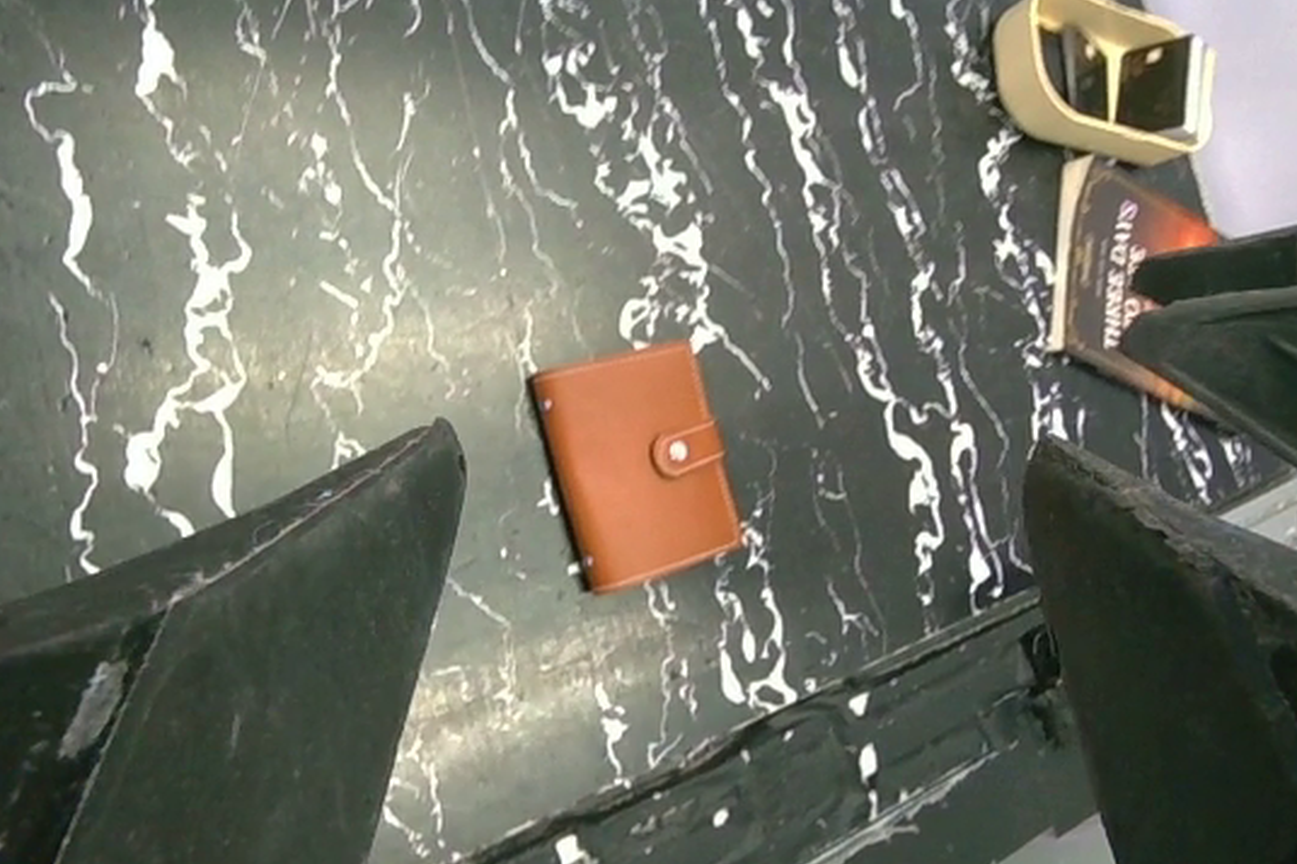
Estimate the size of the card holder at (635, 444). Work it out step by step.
Real size ≈ 10.2 cm
Edge pixels: (610, 358), (671, 572)
Size in pixels = sqrt((671 - 610)^2 + (572 - 358)^2) = 223 px
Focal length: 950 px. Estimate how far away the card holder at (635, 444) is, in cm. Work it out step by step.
Depth = focal length * real size / size in pixels = 950 * 10.2 / 223 = 43.5 cm
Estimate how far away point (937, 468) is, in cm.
55.8
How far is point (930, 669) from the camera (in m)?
0.53
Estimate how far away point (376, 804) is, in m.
0.12
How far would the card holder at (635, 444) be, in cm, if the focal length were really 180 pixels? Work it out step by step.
Depth = focal length * real size / size in pixels = 180 * 10.2 / 223 = 8.2 cm
